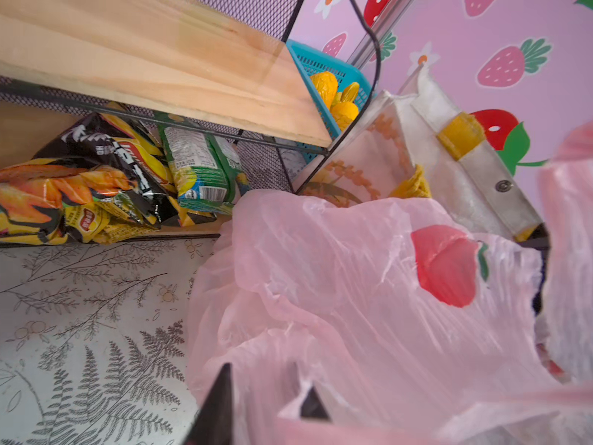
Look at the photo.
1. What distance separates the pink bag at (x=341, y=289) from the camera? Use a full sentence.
The camera's distance to the pink bag at (x=341, y=289) comes out to 148 mm.
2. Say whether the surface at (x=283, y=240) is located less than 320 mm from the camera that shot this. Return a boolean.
true
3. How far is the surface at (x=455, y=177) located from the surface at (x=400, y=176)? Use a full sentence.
Going straight from the surface at (x=455, y=177) to the surface at (x=400, y=176) covers 151 mm.
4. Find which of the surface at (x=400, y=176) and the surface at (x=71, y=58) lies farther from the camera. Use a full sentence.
Of the surface at (x=400, y=176) and the surface at (x=71, y=58), the one farther from the camera is the surface at (x=400, y=176).
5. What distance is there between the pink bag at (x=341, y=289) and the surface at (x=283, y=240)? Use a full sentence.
The actual distance between the pink bag at (x=341, y=289) and the surface at (x=283, y=240) is close to 48 mm.
